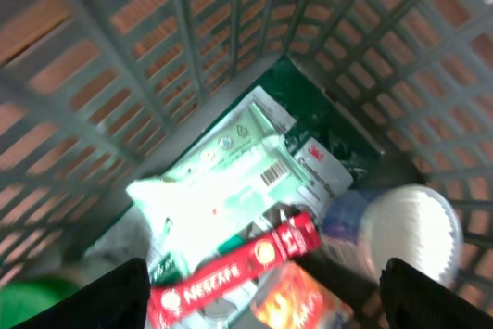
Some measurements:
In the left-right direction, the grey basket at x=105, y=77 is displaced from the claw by 2.7 inches to the left.
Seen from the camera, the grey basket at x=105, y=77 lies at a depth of 5.1 inches.
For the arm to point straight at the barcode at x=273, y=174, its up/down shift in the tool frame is 1.9 inches down.
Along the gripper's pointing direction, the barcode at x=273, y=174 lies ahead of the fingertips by 6.3 inches.
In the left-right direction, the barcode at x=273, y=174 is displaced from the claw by 0.3 inches to the right.
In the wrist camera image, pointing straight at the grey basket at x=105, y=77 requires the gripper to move up.
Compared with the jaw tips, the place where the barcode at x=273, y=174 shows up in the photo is higher.
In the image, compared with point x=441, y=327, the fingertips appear higher.
